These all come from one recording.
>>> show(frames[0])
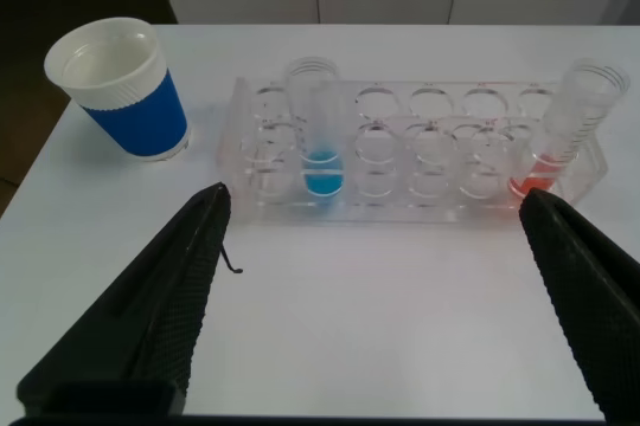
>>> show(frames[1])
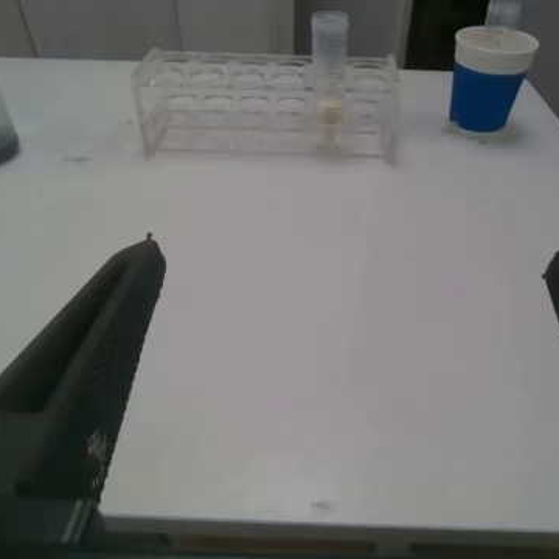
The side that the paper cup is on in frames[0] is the left.
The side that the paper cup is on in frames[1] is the right.
